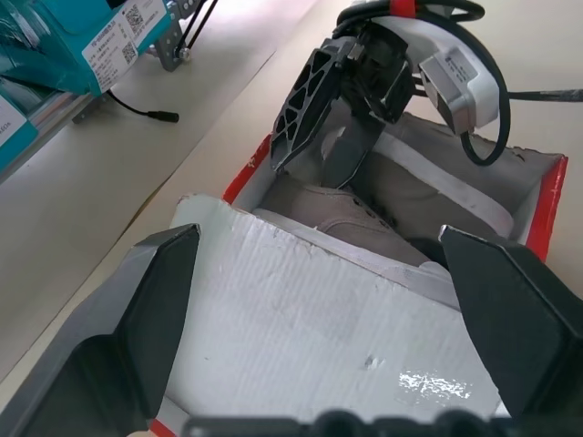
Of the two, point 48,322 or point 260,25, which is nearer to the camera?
point 48,322

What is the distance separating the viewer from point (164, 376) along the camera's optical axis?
0.079 meters

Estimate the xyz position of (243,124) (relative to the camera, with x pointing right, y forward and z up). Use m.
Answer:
(-0.052, 0.399, 0.106)

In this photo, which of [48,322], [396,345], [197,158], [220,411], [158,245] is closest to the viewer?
[158,245]

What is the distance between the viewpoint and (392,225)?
0.285 m

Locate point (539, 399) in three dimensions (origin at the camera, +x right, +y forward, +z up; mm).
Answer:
(45, 64, -32)

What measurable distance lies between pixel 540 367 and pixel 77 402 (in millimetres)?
84

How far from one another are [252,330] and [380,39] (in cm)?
19.4

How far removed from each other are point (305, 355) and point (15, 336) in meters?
0.249

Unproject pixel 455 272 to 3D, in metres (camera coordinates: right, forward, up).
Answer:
(0.043, 0.093, -0.014)

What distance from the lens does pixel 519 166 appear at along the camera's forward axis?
26.6 cm

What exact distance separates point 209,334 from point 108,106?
1.070ft

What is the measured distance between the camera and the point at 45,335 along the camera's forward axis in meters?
0.292

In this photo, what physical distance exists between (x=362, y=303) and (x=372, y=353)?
30 mm

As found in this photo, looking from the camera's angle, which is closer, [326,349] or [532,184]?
[326,349]

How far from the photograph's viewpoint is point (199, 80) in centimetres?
43.9

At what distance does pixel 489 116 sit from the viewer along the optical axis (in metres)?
0.189

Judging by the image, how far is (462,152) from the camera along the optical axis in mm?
278

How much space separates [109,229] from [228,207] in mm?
164

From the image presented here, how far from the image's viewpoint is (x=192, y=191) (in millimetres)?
358

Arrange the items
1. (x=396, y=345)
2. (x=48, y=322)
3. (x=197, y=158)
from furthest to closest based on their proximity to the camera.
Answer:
(x=197, y=158) > (x=48, y=322) > (x=396, y=345)

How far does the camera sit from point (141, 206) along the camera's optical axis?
0.353m
